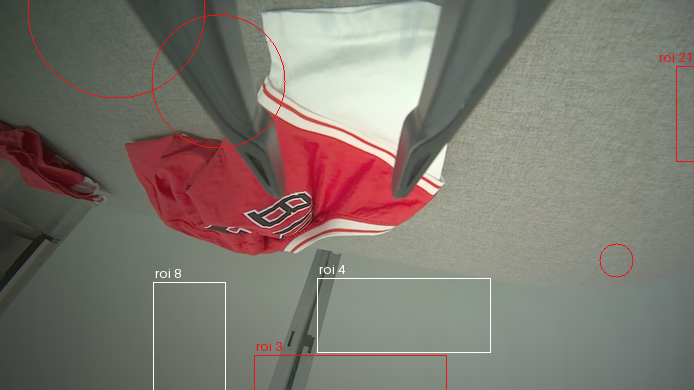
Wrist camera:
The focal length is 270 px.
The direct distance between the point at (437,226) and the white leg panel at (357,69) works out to twenty centimetres.
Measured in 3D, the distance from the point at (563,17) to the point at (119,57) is thirty-three centimetres.
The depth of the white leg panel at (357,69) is seventeen centimetres.
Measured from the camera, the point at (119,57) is twenty-two centimetres away.
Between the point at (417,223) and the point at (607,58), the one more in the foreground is the point at (607,58).
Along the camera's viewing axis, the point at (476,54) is six centimetres out.
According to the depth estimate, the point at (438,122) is seven centimetres from the camera.
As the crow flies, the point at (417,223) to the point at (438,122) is twenty-four centimetres.
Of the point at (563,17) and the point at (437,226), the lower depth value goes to the point at (563,17).
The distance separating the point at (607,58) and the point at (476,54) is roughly sixteen centimetres.
